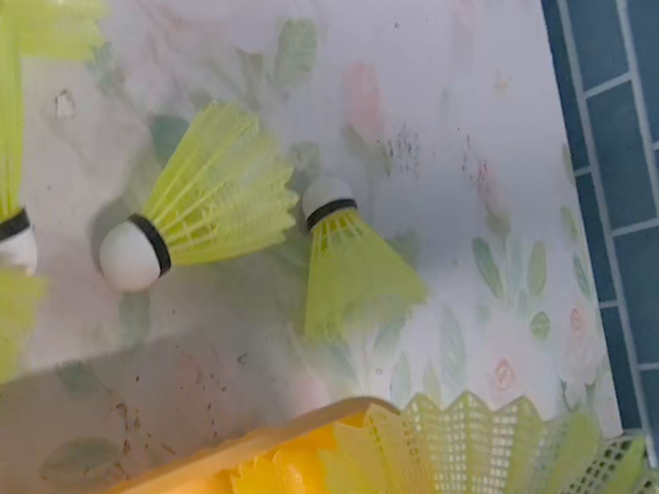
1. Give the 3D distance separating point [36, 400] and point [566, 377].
about 50.0 centimetres
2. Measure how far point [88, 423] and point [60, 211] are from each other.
about 8.3 centimetres
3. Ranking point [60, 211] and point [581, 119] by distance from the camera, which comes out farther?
point [581, 119]
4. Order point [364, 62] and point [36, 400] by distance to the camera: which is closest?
point [36, 400]
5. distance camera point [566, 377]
about 59.4 centimetres
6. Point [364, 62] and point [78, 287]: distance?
about 26.1 centimetres
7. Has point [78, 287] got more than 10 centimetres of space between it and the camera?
yes
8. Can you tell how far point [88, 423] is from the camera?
about 21.8 centimetres
